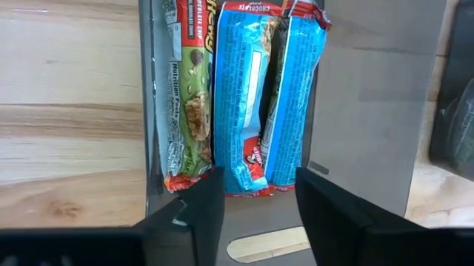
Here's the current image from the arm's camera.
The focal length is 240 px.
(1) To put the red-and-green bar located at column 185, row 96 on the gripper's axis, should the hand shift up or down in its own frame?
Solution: Up.
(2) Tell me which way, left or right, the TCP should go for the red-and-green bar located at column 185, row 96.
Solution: Left.
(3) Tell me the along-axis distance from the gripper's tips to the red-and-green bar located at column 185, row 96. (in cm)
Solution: 3.6 centimeters.
